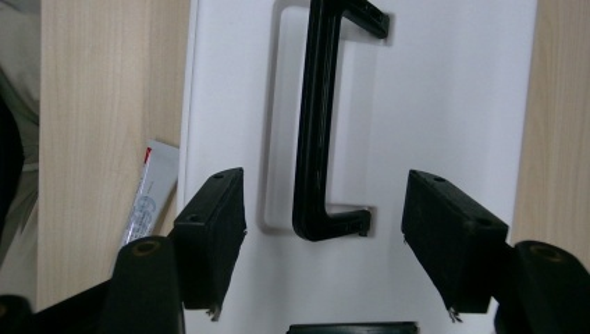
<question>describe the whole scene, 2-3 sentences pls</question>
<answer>A white box or lid with a black handle set over a recess sits on a light wood-grain surface. A whitish tube with a bit of red at one end lies to its left, partly hidden by the gripper. The gripper's two black fingers come in from the lower left and lower right, and another black piece is partly visible at the bottom edge.</answer>
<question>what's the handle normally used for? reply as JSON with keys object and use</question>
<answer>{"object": "handle", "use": "gripping to lift, carry or pull the thing it's attached to"}</answer>
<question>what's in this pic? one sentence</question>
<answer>A gripper's black fingers are over a white box-like object with a black handle, on a light wood surface with a pale tube beside it.</answer>
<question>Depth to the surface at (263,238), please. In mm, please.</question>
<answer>141mm</answer>
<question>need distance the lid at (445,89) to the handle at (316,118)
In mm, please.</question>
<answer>78mm</answer>
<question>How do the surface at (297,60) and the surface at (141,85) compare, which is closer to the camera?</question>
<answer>the surface at (297,60)</answer>
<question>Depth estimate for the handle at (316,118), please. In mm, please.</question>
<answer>119mm</answer>
